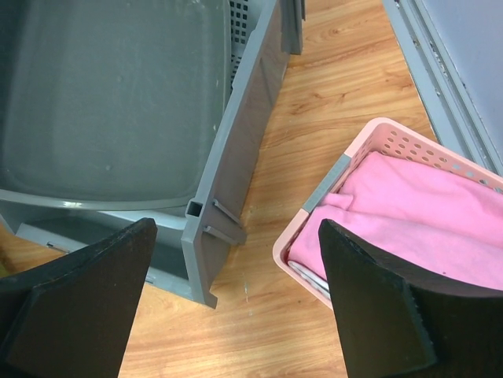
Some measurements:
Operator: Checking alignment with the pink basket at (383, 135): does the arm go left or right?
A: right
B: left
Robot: A: right
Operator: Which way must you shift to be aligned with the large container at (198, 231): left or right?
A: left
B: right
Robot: A: left
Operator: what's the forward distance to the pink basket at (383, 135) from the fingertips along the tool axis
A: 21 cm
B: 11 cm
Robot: A: 21 cm
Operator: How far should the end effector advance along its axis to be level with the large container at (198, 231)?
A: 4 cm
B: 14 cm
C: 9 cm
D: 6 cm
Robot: D: 6 cm
